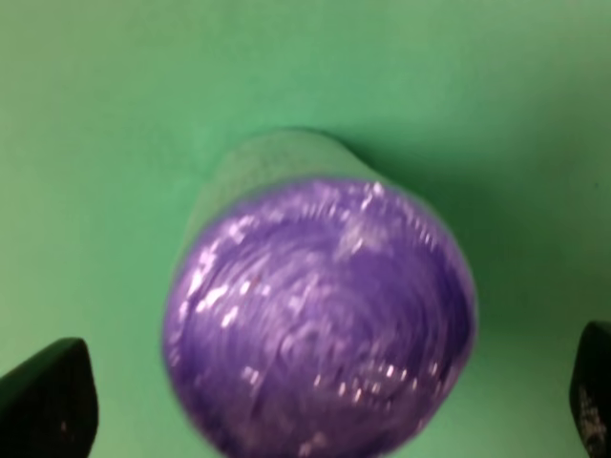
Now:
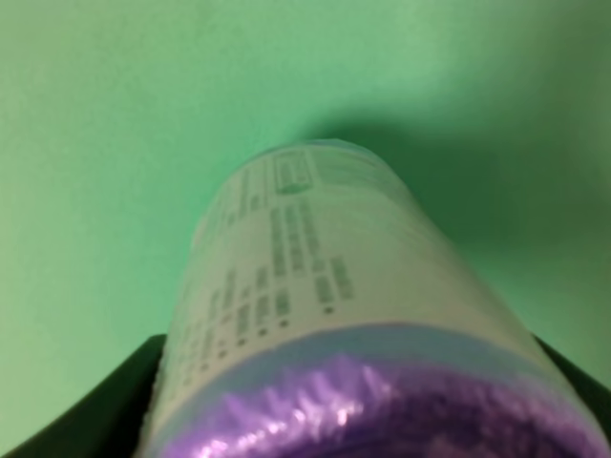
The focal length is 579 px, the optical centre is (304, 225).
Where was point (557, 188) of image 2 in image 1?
[557, 196]
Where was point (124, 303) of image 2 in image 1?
[126, 302]
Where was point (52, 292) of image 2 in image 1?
[53, 287]
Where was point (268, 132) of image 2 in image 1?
[280, 129]
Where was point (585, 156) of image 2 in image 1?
[583, 165]
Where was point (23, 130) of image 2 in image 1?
[42, 117]
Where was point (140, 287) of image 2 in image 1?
[144, 285]
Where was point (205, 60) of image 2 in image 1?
[223, 56]
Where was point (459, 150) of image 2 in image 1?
[463, 154]
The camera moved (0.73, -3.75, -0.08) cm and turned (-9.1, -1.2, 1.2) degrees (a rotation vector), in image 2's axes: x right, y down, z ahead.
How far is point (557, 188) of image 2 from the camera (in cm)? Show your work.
In image 1: (557, 196)
Lens distortion: small
Without the rotation = (557, 196) rotated by (9.1, 1.2, -1.2) degrees = (576, 96)
Shift in y = 96 - 188 = -92 px
Pixels from centre = 96 - 225 = -129 px
Depth = (focal length · move down - pixels from centre · move ahead) / shift = (579 · (-3.75) - (-129) · (-0.08)) / (-92) = (-2171.25 - 10.32) / (-92) = -2181.57 / (-92) = 23.7 cm
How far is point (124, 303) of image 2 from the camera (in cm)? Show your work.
In image 1: (126, 302)
Lens distortion: small
Without the rotation = (126, 302) rotated by (9.1, 1.2, -1.2) degrees = (141, 213)
Shift in y = 213 - 303 = -90 px
Pixels from centre = 213 - 225 = -12 px
Depth = (focal length · move down - pixels from centre · move ahead) / shift = (579 · (-3.75) - (-12) · (-0.08)) / (-90) = (-2171.25 - 0.96) / (-90) = -2172.21 / (-90) = 24.1 cm
